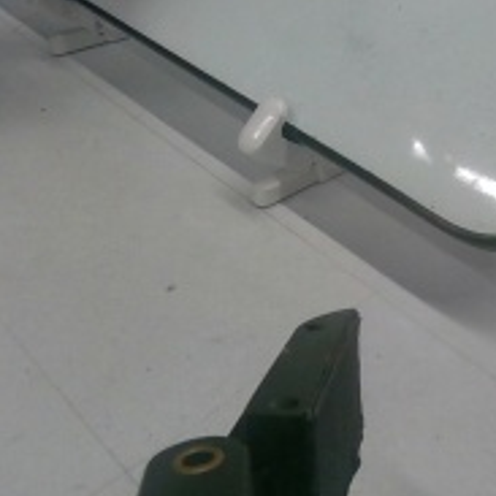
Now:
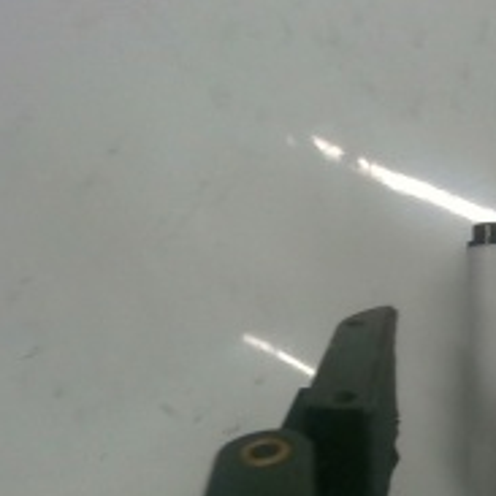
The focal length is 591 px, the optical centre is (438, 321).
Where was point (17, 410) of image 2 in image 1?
out of view
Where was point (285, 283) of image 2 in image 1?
out of view
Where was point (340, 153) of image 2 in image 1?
out of view
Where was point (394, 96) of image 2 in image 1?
out of view
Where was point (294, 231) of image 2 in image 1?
out of view
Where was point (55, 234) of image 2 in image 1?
out of view
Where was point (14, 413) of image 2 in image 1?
out of view
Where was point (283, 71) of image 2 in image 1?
out of view
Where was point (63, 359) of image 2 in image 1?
out of view
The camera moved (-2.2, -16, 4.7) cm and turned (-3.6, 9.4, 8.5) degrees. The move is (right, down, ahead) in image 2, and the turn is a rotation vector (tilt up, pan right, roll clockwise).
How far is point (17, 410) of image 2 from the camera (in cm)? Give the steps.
In image 1: out of view, so can't triangulate
Estimated depth ≈ 15.9 cm
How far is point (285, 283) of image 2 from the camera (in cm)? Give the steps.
In image 1: out of view, so can't triangulate
Estimated depth ≈ 14.2 cm
